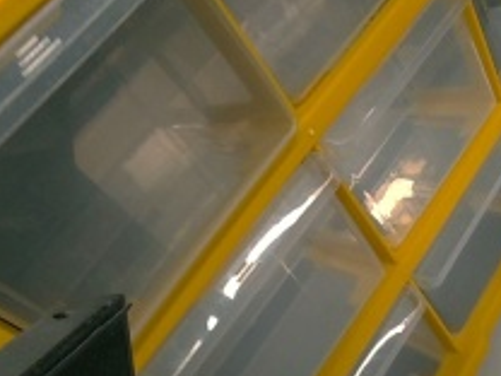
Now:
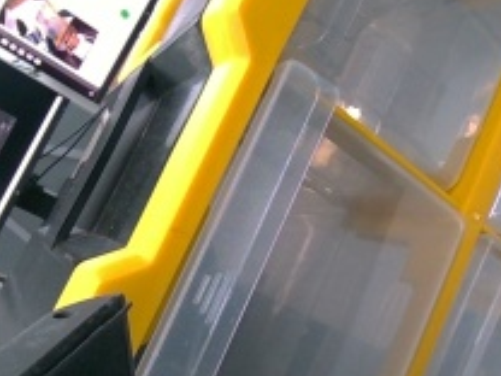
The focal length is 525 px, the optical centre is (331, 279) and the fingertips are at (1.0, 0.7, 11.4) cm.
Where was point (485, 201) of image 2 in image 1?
[322, 123]
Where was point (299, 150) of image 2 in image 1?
out of view
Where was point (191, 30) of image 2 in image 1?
out of view
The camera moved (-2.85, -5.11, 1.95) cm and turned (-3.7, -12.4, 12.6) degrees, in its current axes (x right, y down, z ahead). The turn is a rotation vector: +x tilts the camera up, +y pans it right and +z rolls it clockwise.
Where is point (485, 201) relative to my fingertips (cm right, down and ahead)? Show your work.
In image 1: (322, 123)
Lens distortion: small
Corrected for the turn = (322, 123) rotated by (3.7, 12.4, -12.6) degrees = (398, 76)
Shift in y = 76 - 201 = -125 px
Pixels from centre = 76 - 279 = -203 px
Depth = (focal length × move down - pixels from centre × move ahead) / shift = (525 × (-5.11) - (-203) × 1.95) / (-125) = (-2682.75 - (-395.85)) / (-125) = -2286.9 / (-125) = 18.3 cm
Right of the camera = (x - centre x) × depth / focal length = (485 - 331) × 18.3 / 525 = 5.4 cm
Down from the camera = (y - centre y) × depth / focal length = (201 - 279) × 18.3 / 525 = -2.7 cm
Offset = (right, down, depth) - fingertips = (5.4, -2.7, 18.3) - (1.0, 0.7, 11.4) = (4.4, -3.4, 6.9) cm
Is that point where the fingertips would close? no
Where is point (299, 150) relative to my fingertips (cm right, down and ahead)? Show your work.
In image 1: out of view, so can't triangulate
Depth ≈ 12.6 cm
Right of the camera = (x - centre x) × depth / focal length = (299 - 331) × 12.6 / 525 = -0.8 cm
Down from the camera = (y - centre y) × depth / focal length = (150 - 279) × 12.6 / 525 = -3.1 cm
Offset = (right, down, depth) - fingertips = (-0.8, -3.1, 12.6) - (1.0, 0.7, 11.4) = (-1.8, -3.8, 1.2) cm
Is that point where the fingertips would close? no
